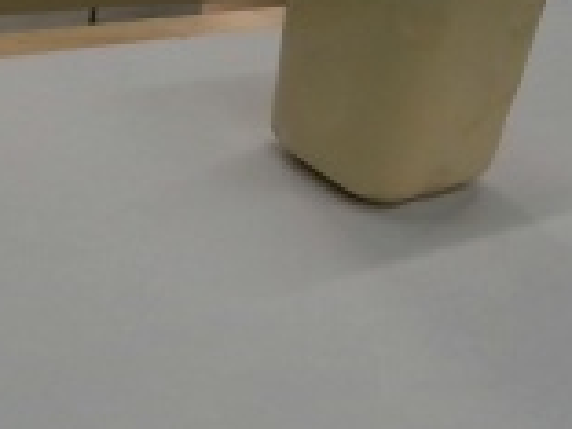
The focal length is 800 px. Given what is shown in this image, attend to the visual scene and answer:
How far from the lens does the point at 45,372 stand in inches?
9.02

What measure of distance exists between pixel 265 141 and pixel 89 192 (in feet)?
0.330

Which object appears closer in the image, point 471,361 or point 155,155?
point 471,361

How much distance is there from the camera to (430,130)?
32.8 centimetres

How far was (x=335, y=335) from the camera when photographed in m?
0.266

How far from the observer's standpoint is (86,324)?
0.824 feet

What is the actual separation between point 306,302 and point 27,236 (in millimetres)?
107

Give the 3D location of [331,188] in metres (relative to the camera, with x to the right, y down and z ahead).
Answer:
(0.019, -0.011, 0.358)

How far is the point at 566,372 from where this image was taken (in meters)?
0.267

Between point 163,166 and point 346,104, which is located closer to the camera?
point 346,104

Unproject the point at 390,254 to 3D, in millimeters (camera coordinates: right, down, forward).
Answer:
(40, 16, 316)

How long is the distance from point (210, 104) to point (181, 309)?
18.1cm

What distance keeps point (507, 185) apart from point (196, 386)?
0.209m

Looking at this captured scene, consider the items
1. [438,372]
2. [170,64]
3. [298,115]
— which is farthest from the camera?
[170,64]

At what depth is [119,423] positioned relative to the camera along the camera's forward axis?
216 millimetres

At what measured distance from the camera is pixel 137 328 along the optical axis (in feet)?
0.833

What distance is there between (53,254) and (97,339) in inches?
2.00

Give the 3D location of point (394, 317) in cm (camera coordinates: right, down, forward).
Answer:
(3.7, 3.6, 28.0)

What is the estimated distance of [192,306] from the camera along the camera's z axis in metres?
0.269

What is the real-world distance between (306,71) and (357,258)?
86 millimetres

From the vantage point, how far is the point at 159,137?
38.0 cm

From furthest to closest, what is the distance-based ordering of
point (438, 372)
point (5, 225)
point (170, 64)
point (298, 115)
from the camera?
point (170, 64), point (298, 115), point (5, 225), point (438, 372)

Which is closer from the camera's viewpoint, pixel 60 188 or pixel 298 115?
pixel 60 188
